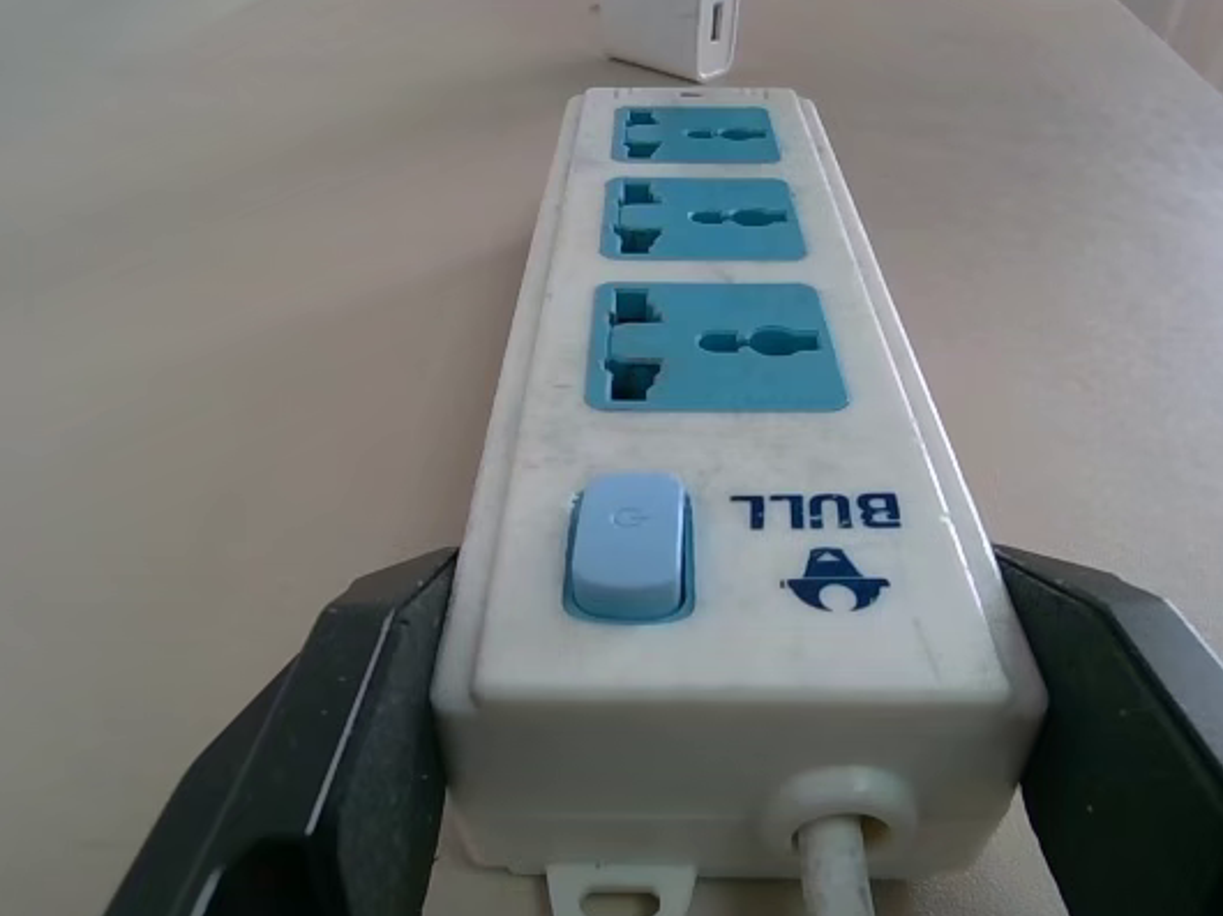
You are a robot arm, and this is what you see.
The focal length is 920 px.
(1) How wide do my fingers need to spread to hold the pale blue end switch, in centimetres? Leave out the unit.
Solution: 1.1
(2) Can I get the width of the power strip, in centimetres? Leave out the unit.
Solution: 5.8
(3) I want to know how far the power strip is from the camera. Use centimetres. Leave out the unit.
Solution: 8.6
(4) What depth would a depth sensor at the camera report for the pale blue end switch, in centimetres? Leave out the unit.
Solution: 8.9
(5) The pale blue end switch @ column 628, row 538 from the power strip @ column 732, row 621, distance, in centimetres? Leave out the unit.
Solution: 1.3
